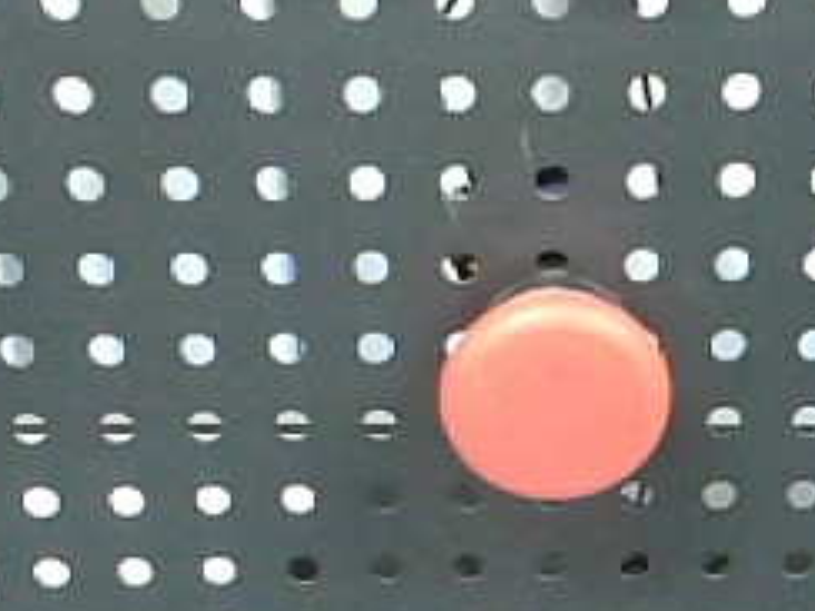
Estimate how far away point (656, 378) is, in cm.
27.1
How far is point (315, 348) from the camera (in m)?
0.293
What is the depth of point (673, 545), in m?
0.312
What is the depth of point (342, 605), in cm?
31.7
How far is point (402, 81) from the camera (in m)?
0.272
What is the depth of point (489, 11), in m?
0.268
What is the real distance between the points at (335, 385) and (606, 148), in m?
0.066
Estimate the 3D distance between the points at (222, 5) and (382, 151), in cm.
3.5
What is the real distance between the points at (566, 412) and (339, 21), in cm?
7.4
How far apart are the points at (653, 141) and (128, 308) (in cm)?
9.6
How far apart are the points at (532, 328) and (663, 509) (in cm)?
5.8
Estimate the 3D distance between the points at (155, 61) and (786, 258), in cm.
11.1
